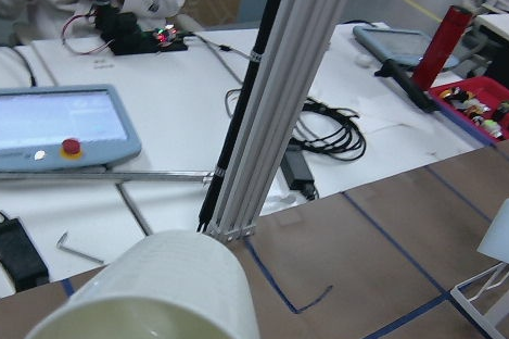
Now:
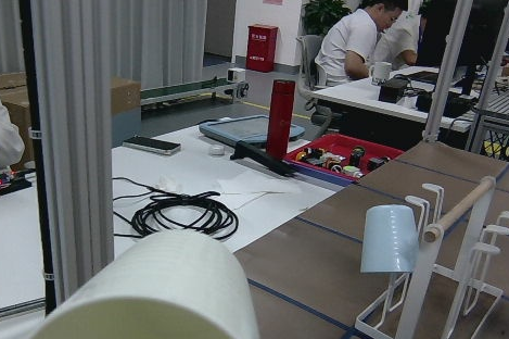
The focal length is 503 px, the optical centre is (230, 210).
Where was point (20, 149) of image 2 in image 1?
[180, 3]
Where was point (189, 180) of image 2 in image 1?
[330, 88]
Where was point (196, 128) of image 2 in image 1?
[350, 28]
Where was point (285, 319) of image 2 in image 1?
[393, 265]
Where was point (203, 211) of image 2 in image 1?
[337, 127]
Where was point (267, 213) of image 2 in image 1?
[396, 147]
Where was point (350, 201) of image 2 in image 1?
[483, 166]
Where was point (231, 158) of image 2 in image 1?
[376, 74]
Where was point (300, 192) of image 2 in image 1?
[432, 134]
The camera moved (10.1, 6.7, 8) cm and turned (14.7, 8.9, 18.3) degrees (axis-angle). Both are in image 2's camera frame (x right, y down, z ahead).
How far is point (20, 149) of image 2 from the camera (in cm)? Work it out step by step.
Same point in image 1: (180, 3)
Lens distortion: small
Corrected for the turn = (180, 3) rotated by (-14.7, -8.9, -18.3) degrees = (64, 173)
Parallax in x = 64 - 20 = 44 px
Pixels from centre = 64 - 230 = -166 px
Depth = (focal length * move right - pixels from centre * move ahead) / parallax = (503 * 10.1 - (-166) * 8) / 44 = (5080.3 - (-1328)) / 44 = 6408.3 / 44 = 145.6 cm
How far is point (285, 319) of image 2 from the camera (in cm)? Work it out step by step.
Same point in image 1: (393, 265)
Lens distortion: small
Corrected for the turn = (393, 265) rotated by (-14.7, -8.9, -18.3) degrees = (346, 351)
Parallax in x = 346 - 285 = 61 px
Pixels from centre = 346 - 230 = 116 px
Depth = (focal length * move right - pixels from centre * move ahead) / parallax = (503 * 10.1 - 116 * 8) / 61 = (5080.3 - 928) / 61 = 4152.3 / 61 = 68.1 cm
